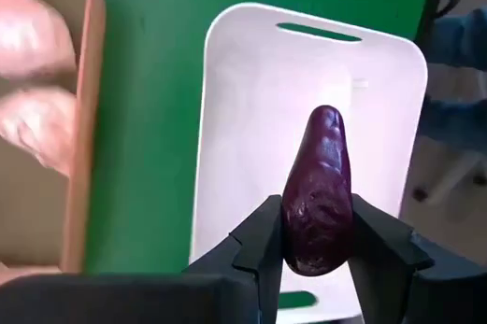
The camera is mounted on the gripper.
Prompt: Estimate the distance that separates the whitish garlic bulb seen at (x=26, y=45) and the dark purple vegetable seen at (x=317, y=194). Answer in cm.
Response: around 17.9 cm

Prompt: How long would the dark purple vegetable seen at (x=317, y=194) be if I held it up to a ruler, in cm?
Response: around 5.4 cm

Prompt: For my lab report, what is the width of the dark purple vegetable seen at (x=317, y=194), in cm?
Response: around 2.0 cm

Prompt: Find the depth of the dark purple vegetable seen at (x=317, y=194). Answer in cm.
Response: around 8.6 cm

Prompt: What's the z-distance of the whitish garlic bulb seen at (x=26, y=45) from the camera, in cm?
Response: around 16.0 cm

